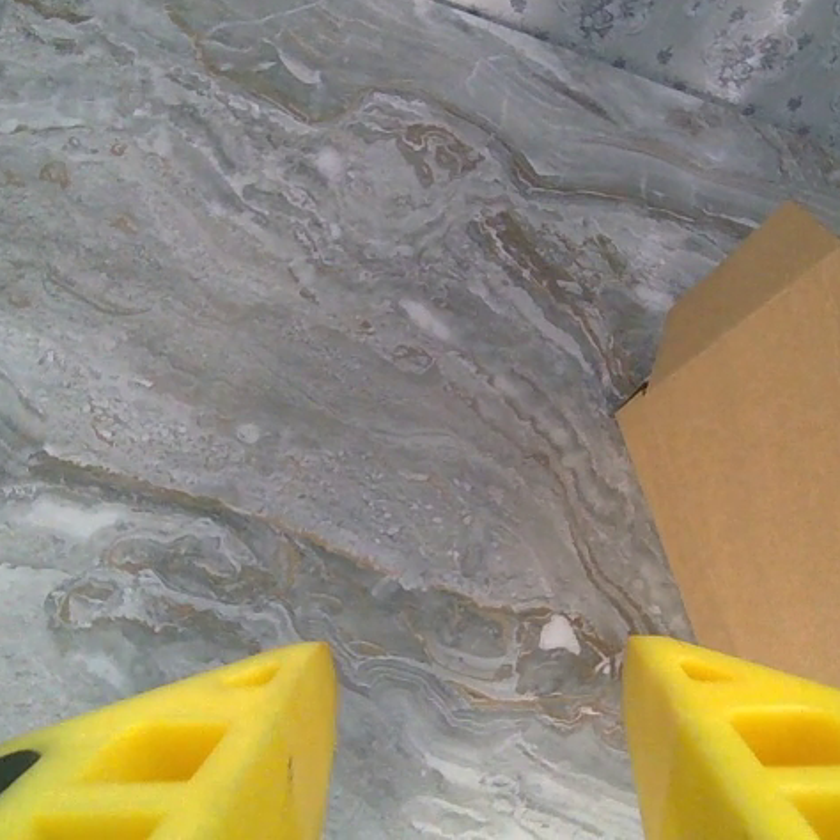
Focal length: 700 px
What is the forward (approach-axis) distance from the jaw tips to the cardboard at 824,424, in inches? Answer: 7 inches
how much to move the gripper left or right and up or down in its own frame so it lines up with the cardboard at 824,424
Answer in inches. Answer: right by 5 inches, down by 2 inches
